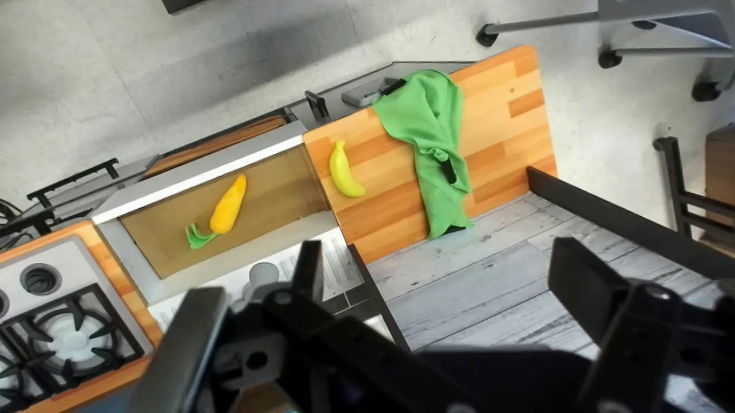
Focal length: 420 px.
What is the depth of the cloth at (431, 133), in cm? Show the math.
Real size ≈ 26.5 cm
Edge pixels: (406, 75), (471, 226)
Size in the image = √((471 − 406)² + (226 − 75)²) = 164 px
Distance from the camera = focal length × real size ÷ size in the image = 420 × 26.5 ÷ 164 = 67.9 cm
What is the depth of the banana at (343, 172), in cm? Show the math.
Real size ≈ 8.3 cm
Edge pixels: (333, 148), (354, 198)
Size in the image = √((354 − 333)² + (198 − 148)²) = 54 px
Distance from the camera = focal length × real size ÷ size in the image = 420 × 8.3 ÷ 54 = 64.6 cm
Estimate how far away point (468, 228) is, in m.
0.704
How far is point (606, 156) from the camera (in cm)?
138.9
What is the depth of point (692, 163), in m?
1.471
